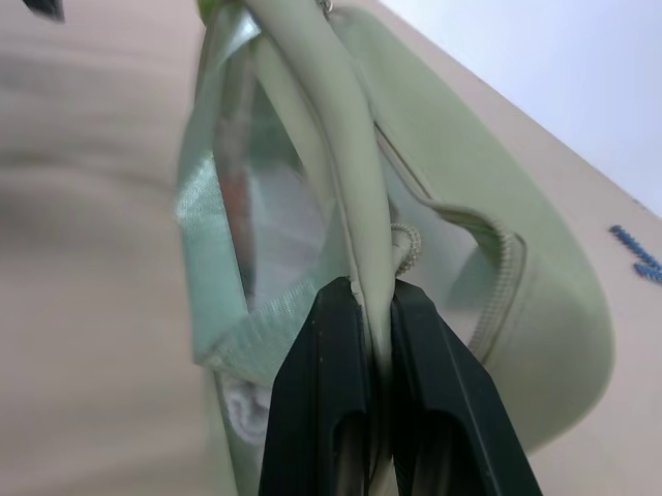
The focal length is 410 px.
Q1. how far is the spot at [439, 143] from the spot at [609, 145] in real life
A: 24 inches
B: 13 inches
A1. A: 24 inches

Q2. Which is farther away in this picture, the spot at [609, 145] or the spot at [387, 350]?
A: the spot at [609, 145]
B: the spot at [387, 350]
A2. A: the spot at [609, 145]

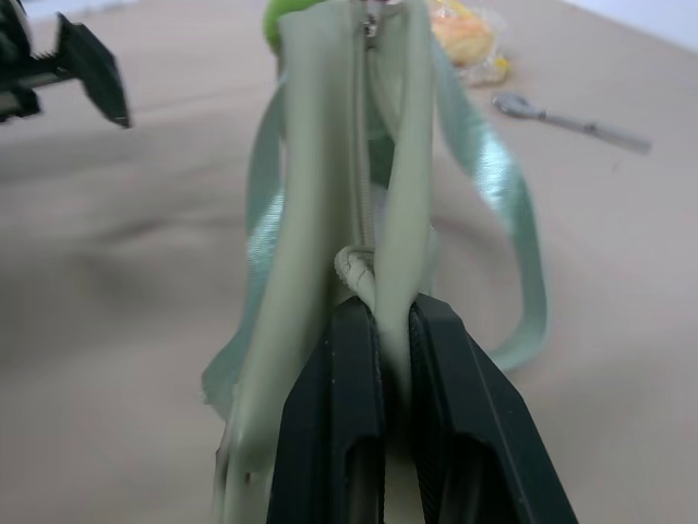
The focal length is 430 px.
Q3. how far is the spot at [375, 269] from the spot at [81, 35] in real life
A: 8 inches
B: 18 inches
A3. A: 8 inches

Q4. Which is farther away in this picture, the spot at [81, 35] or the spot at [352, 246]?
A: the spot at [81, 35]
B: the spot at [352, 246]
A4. A: the spot at [81, 35]

